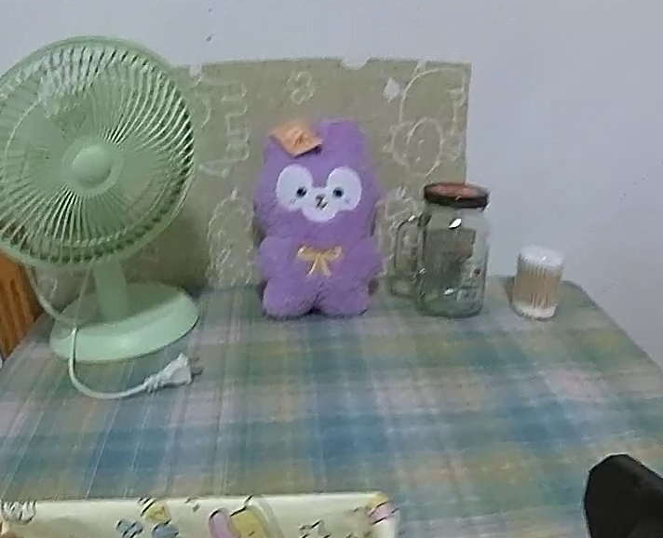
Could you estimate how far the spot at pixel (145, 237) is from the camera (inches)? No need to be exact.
21 in or so.
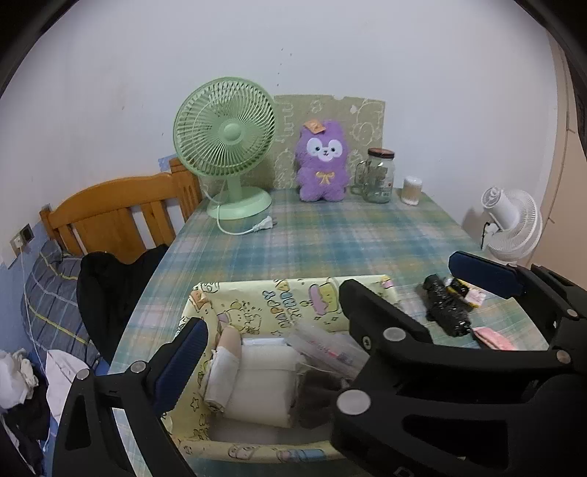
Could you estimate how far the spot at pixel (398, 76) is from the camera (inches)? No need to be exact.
18 in or so.
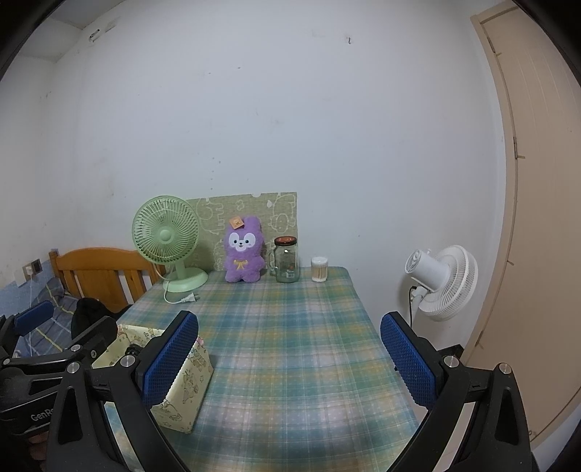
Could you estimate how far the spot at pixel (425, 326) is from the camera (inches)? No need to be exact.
38 in or so.
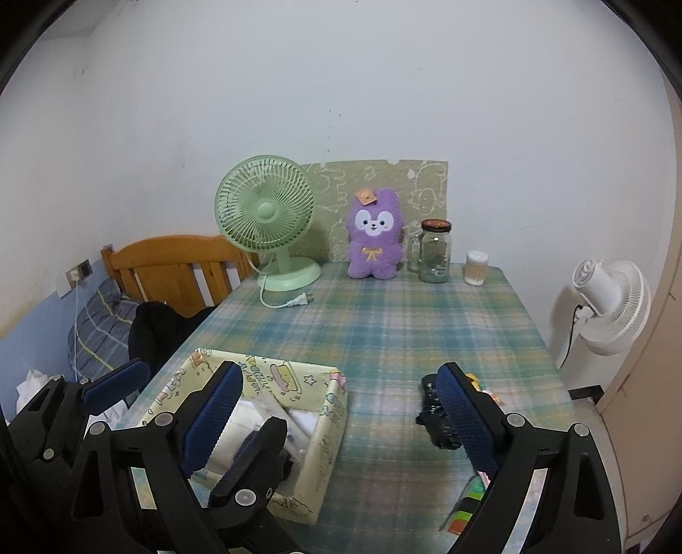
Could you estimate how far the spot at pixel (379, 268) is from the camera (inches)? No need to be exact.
25 in or so.
